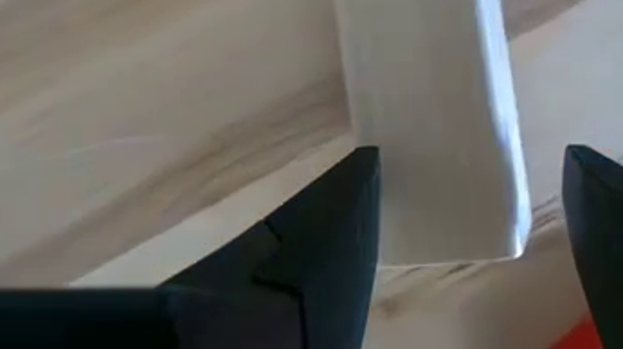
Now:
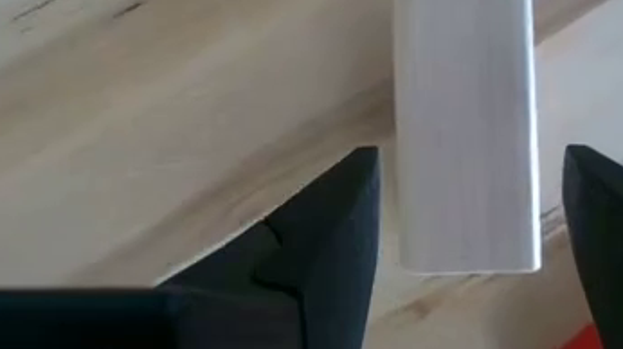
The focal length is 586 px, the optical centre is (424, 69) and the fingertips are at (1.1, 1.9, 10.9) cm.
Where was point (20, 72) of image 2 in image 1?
out of view
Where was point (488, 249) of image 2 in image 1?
[471, 239]
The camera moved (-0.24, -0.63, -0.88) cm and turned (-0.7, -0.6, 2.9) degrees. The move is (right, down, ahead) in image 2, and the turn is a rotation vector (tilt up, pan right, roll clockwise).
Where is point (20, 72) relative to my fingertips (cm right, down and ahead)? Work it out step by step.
Match in image 1: out of view, so can't triangulate
Depth by eye ≈ 15.0 cm
Right of the camera ≈ -10.5 cm
Down from the camera ≈ 0.1 cm
Offset = (right, down, depth) - fingertips = (-10.5, 0.1, 15.0) - (1.1, 1.9, 10.9) = (-11.6, -1.8, 4.1) cm
If I closed now, would that point be between the fingertips? no
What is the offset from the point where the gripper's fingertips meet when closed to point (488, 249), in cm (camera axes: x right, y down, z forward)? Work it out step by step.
Match in image 1: (471, 239)
Lens distortion: small
Corrected for the turn = (471, 239) rotated by (0.7, 0.6, -2.9) degrees = (485, 229)
Disparity in y = 229 - 249 = -20 px
Pixels from centre = 229 - 69 = 160 px
Depth = (focal length × move down - pixels from centre × move ahead) / disparity = (586 × (-0.63) - 160 × (-0.88)) / (-20) = (-369.18 - (-140.8)) / (-20) = -228.38 / (-20) = 11.4 cm
Right of the camera = (x - centre x) × depth / focal length = (488 - 424) × 11.4 / 586 = 1.2 cm
Down from the camera = (y - centre y) × depth / focal length = (249 - 69) × 11.4 / 586 = 3.5 cm
Offset = (right, down, depth) - fingertips = (1.2, 3.5, 11.4) - (1.1, 1.9, 10.9) = (0.1, 1.6, 0.5) cm
If I closed now, would that point be between the fingertips? maybe
